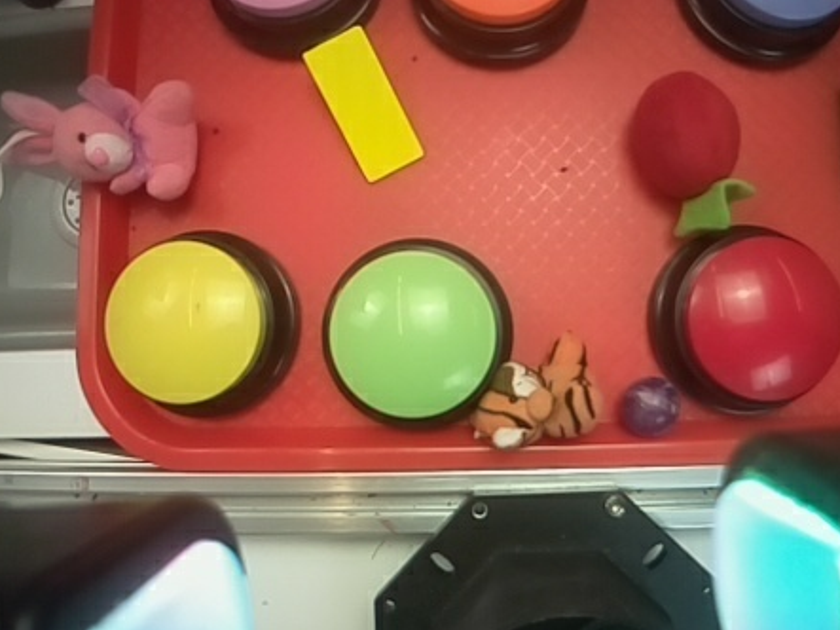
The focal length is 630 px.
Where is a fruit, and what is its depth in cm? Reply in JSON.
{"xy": [685, 135], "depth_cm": 26.2}
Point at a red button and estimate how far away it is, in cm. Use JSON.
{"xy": [755, 314], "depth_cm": 26.5}
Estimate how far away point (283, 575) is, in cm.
29.7
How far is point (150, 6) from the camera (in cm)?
31.4
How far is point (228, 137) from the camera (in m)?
0.31
